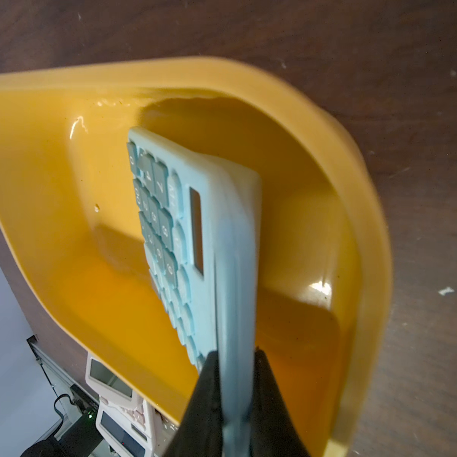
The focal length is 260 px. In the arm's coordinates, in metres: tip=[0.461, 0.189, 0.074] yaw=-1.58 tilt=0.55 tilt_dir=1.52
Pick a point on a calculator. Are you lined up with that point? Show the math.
Calculator: at (191, 186)
Spot straight below the gripper: (290, 280)
Error right in the picture ≈ -0.020 m
Error up in the picture ≈ 0.061 m
Picture right, in the arm's axes = (cos(yaw), sin(yaw)) = (cos(-1.58), sin(-1.58)) = (-0.009, -1.000)
Picture up, in the arm's axes = (-sin(yaw), cos(yaw)) = (1.000, -0.009)
Move = error right × picture right + error up × picture up = -0.020 × (-0.009, -1.000) + 0.061 × (1.000, -0.009) = (0.061, 0.019) m
New position = tip + move = (0.461, 0.189) + (0.061, 0.019) = (0.522, 0.208) m
Distance to move = √(0.061² + 0.019²) = 0.064 m
Lined up (within 0.02 m)? 0.064 ≥ 0.02, so no
